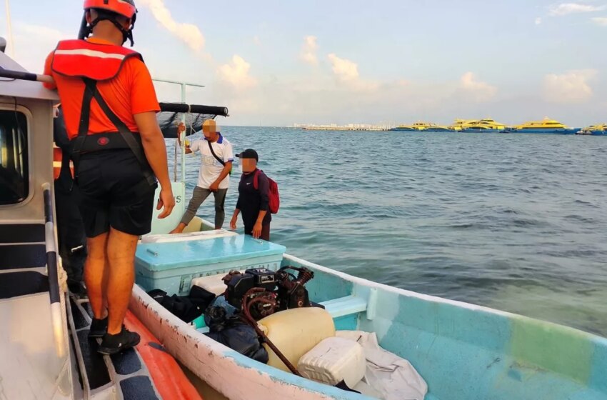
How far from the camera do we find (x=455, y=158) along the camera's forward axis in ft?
133

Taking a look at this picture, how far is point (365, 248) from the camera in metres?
10.8

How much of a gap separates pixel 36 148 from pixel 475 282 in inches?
299

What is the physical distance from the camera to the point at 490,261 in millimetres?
9789

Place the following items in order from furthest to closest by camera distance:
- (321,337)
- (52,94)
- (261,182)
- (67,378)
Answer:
(261,182) → (321,337) → (52,94) → (67,378)

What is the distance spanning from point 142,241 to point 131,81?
3.06 meters

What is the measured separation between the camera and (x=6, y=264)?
114 inches

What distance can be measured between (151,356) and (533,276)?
805 cm

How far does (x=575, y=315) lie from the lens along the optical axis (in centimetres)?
732

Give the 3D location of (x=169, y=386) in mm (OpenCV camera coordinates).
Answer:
(-875, 1216, 2945)

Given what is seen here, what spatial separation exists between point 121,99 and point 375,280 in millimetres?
7153

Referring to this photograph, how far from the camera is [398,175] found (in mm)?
26328

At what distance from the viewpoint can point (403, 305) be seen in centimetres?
421

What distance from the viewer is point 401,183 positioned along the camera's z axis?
22.4 meters

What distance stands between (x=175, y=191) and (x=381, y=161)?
2975 cm

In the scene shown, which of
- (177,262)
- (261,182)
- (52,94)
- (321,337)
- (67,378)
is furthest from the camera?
(261,182)

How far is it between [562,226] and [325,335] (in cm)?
1186

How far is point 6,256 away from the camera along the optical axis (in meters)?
2.99

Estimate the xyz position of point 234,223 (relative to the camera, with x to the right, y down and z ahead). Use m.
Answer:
(-1.04, 0.35, 6.77)

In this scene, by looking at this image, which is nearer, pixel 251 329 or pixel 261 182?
pixel 251 329

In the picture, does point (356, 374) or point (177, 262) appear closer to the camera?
point (356, 374)

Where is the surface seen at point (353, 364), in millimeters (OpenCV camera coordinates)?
(378, 1254, 3434)

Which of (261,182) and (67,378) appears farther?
(261,182)
